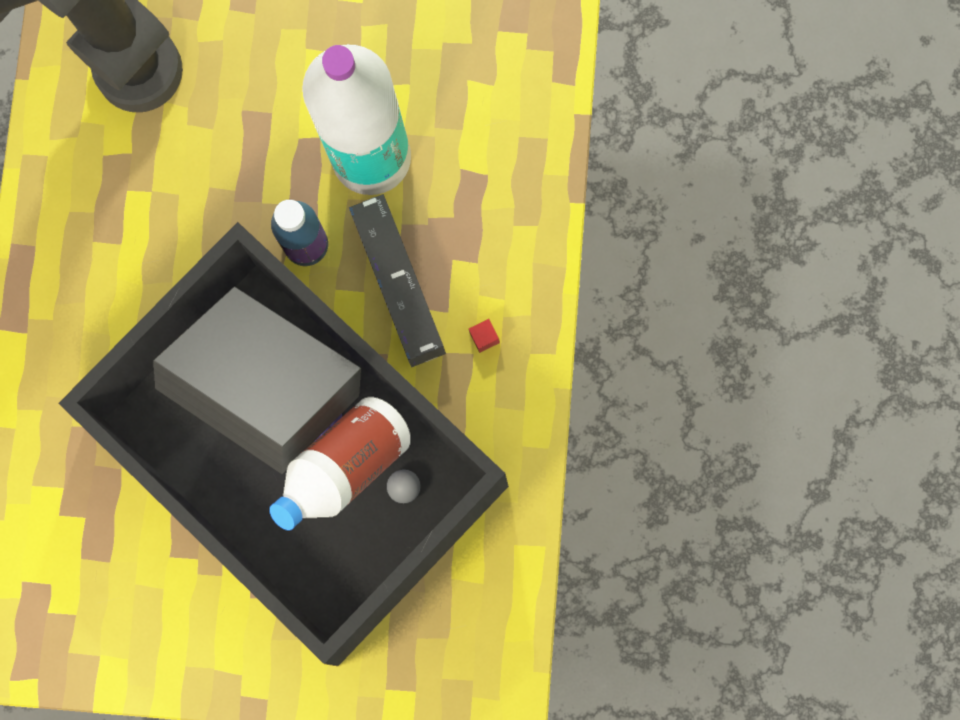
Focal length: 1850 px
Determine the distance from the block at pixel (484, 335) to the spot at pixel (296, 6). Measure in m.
0.44 m.
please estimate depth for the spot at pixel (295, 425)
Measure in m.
1.80 m.
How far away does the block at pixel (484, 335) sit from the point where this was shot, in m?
1.97 m.
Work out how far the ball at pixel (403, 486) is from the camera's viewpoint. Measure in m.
1.94 m.
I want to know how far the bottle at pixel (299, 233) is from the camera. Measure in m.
1.92 m.
